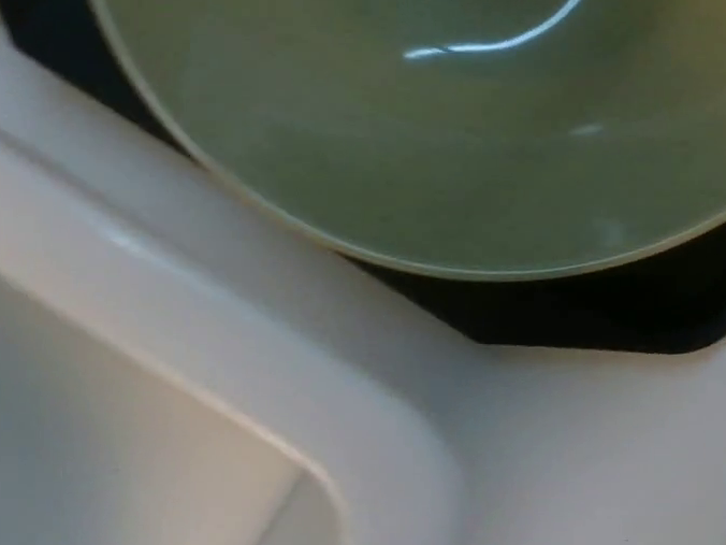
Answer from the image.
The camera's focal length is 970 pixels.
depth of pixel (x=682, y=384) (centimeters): 31.3
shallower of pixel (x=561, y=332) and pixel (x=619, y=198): pixel (x=619, y=198)
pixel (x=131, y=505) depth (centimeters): 32.7
